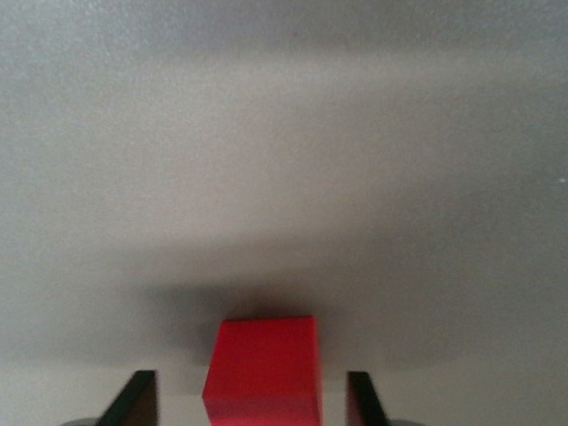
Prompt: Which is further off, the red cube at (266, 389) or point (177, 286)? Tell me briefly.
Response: Point (177, 286) is further away.

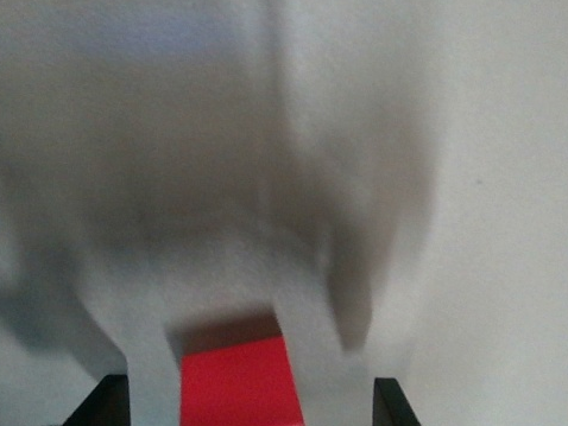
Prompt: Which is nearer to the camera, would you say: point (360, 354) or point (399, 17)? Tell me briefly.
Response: Looks like point (399, 17).

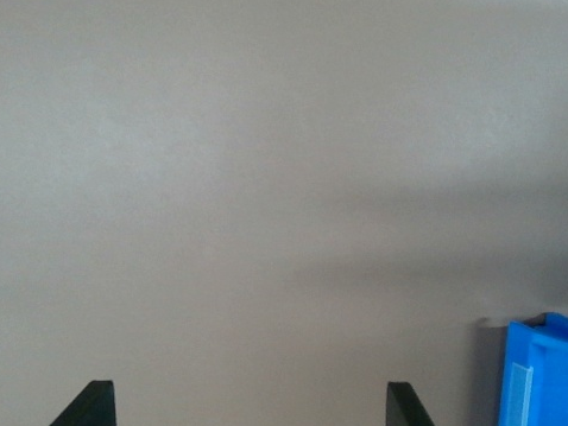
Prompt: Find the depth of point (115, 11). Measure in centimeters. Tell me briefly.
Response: Looks like 54.8 cm.

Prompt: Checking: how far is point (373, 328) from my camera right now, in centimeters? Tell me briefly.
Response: It's roughly 60.0 cm from the lens.

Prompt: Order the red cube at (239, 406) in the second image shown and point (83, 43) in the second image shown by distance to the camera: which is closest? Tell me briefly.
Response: Point (83, 43) in the second image shown is closest.

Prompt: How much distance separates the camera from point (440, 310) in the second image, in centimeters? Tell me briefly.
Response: About 15.8 cm.

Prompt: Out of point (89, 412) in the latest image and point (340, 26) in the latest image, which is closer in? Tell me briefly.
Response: Point (89, 412) in the latest image is in front.

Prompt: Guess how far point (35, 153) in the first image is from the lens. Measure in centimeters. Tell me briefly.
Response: Depth: 14.0 cm.

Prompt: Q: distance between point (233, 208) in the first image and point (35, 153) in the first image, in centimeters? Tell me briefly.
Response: Just about 6.3 cm.

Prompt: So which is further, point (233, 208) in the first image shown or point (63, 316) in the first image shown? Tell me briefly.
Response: Point (63, 316) in the first image shown is further.

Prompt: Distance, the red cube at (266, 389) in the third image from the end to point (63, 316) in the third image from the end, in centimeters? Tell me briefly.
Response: About 8.6 cm, straight-line.

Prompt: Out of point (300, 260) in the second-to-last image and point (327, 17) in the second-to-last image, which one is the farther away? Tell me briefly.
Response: It would be point (300, 260) in the second-to-last image.

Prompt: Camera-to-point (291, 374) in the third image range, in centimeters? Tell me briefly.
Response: It's roughly 60.3 cm from the lens.

